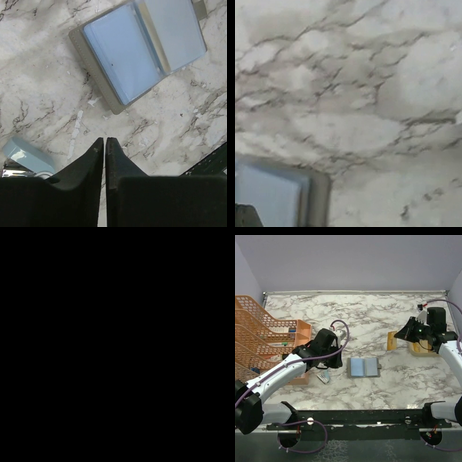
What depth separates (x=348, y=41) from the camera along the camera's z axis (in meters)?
0.320

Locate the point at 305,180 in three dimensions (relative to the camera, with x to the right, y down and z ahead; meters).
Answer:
(-0.030, 0.046, 0.336)

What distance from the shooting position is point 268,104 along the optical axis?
1.142 feet

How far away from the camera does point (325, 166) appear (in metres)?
0.330

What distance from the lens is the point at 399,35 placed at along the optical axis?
0.304 metres

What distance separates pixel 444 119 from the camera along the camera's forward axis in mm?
295

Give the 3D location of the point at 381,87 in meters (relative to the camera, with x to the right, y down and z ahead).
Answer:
(0.018, -0.015, 0.311)

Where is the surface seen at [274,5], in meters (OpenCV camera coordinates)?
(-0.052, -0.074, 0.343)

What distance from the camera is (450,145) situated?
294mm

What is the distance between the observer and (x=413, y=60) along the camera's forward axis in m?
0.301

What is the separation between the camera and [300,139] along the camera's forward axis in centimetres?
33.7

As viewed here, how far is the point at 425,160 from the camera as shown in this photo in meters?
0.300
